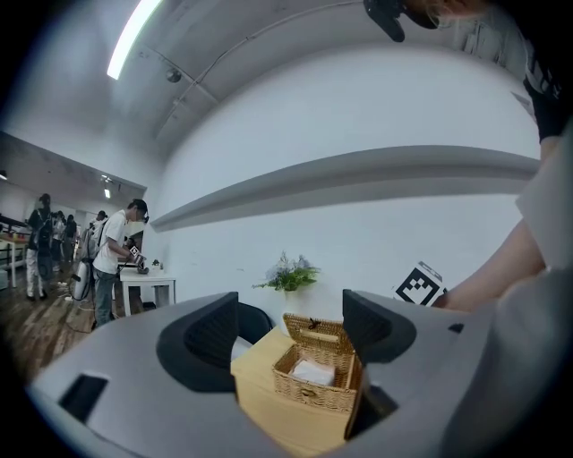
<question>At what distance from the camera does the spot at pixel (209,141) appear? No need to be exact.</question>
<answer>About 1098 millimetres.</answer>
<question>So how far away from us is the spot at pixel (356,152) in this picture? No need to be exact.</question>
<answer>The spot at pixel (356,152) sits about 466 millimetres away.</answer>
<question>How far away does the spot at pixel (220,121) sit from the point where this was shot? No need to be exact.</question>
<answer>1118 millimetres or so.</answer>
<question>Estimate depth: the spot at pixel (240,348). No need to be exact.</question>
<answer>Roughly 690 millimetres.</answer>
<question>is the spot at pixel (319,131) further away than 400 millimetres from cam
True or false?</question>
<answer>true</answer>
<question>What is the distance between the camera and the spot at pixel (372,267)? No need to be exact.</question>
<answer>Its depth is about 508 millimetres.</answer>
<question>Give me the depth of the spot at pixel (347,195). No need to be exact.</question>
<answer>It's about 607 millimetres away.</answer>
